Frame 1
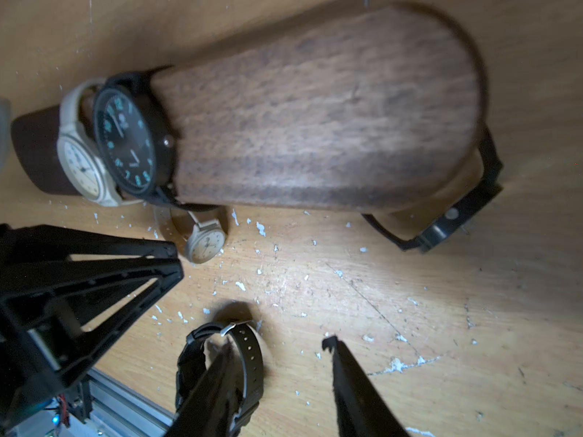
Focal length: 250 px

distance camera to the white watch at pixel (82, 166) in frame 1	11.1 cm
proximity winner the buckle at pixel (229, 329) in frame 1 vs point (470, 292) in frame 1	point (470, 292) in frame 1
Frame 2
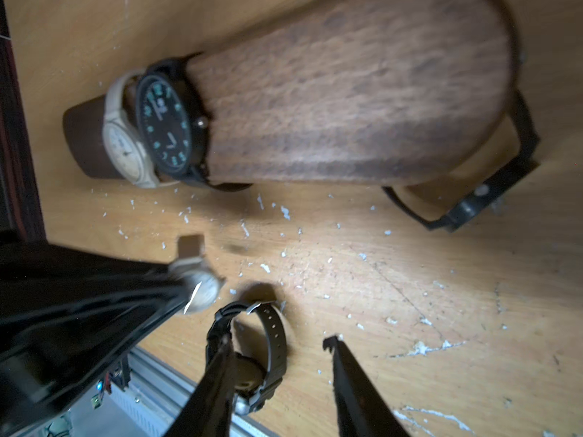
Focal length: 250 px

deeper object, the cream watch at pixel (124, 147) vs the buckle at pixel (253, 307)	the buckle
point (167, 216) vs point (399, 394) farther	point (167, 216)
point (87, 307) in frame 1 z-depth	13.3 cm
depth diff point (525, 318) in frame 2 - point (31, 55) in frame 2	-28.1 cm
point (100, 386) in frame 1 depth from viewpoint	32.0 cm
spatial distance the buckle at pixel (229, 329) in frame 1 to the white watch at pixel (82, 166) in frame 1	13.0 cm
